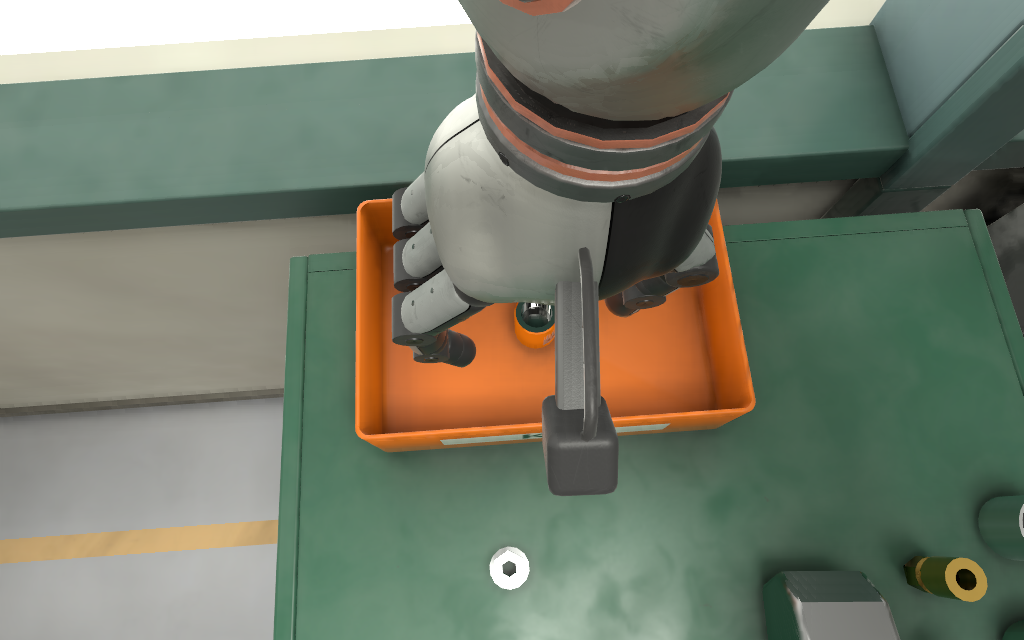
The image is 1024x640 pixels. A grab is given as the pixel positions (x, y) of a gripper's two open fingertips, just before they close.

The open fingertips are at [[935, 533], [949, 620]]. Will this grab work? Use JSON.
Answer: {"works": true}

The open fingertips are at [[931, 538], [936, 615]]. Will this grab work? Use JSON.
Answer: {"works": true}

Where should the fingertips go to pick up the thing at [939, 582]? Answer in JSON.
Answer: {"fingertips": [[930, 538], [936, 615]]}

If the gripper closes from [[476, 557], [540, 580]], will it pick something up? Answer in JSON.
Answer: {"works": true}

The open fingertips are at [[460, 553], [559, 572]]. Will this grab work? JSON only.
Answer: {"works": true}

